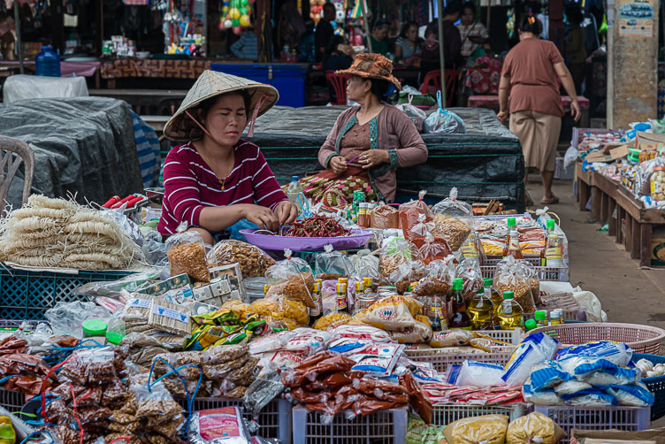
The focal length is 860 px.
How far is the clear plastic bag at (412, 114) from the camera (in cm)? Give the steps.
Endpoints: (396, 104), (422, 132)
True size ≈ 30.2 cm
Size in the image = sqrt((422 - 396)^2 + (132 - 104)^2) = 38 px
Distance = focal length * true size / size in the image = 860 * 30.2 / 38 = 683.5 cm
